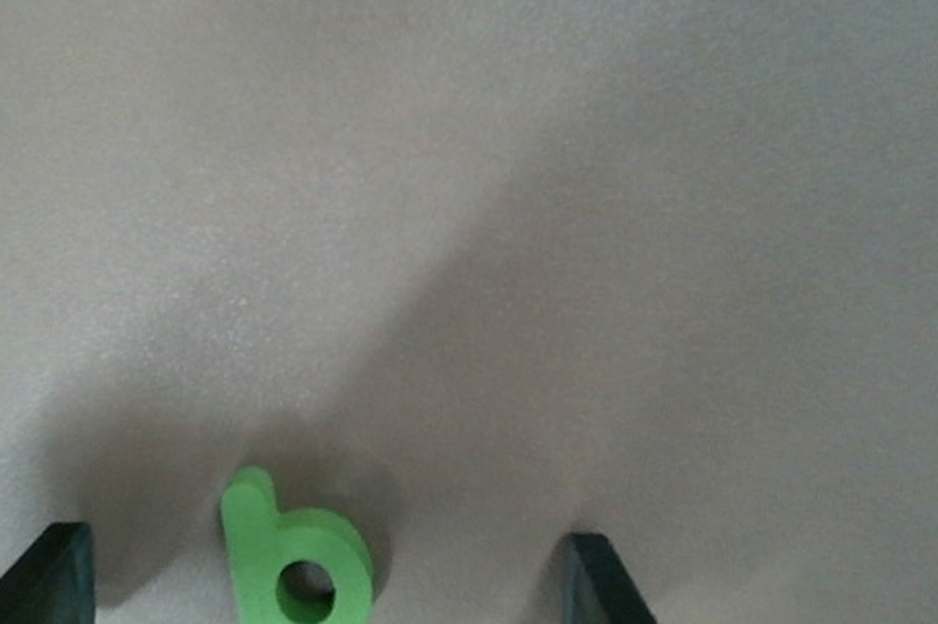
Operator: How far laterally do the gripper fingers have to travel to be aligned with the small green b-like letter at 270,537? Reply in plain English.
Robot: 8 mm to the left.
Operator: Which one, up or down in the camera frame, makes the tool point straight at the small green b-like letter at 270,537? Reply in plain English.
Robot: Should be up.
